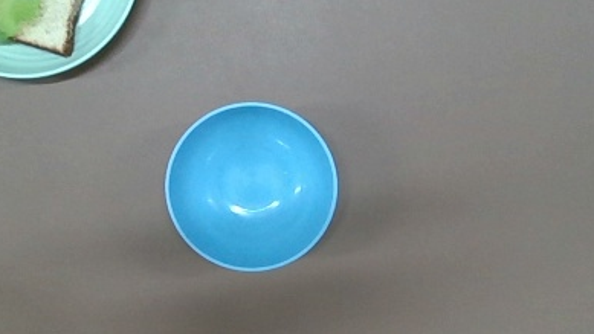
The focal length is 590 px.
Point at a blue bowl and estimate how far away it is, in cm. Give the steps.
Pixel: (251, 179)
Edge pixels: (165, 186), (336, 186)
Span in pixels = 336 - 165 = 171 px
Real span ≈ 13.4 cm
Distance from the camera = focal length * real span / span in pixels = 590 * 13.4 / 171 = 46.2 cm
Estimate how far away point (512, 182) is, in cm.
51.8
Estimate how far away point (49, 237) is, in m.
0.523
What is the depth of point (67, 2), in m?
0.472
